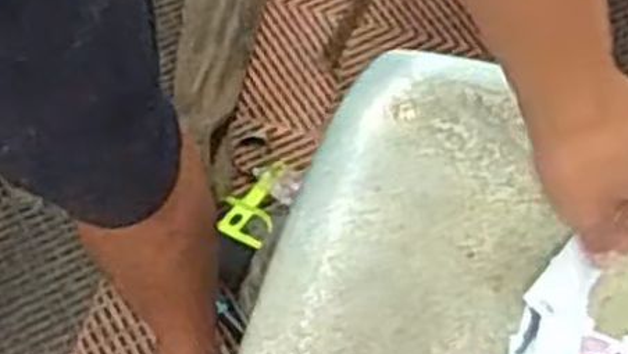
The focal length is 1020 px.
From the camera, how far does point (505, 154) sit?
0.703m

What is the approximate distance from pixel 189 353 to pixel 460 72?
0.422 metres

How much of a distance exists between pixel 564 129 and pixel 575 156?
0.049ft

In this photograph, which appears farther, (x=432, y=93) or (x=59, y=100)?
(x=432, y=93)

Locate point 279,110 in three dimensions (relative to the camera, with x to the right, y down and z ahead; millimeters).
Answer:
(-44, -86, 1325)

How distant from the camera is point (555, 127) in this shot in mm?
532

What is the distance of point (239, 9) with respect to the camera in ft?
4.629

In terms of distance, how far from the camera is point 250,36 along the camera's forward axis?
137.8cm

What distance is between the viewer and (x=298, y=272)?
2.135ft

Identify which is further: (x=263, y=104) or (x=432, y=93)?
(x=263, y=104)

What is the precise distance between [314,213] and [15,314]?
60.9cm

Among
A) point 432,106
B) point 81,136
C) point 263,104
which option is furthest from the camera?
point 263,104

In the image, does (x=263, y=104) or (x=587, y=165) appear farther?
(x=263, y=104)

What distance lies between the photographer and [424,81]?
72.0 centimetres

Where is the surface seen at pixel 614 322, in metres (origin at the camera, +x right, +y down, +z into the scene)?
(0.197, 0.096, 0.672)

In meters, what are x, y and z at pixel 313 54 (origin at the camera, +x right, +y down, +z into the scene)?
(-0.002, -0.163, 1.377)

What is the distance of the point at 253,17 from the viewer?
1.415 meters

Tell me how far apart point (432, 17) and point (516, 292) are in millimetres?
771

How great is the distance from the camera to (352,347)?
2.021 ft

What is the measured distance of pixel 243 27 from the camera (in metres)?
1.389

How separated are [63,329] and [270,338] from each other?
59.7cm

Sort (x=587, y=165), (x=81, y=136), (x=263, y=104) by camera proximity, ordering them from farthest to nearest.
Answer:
(x=263, y=104), (x=81, y=136), (x=587, y=165)

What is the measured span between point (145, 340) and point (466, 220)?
0.563 m
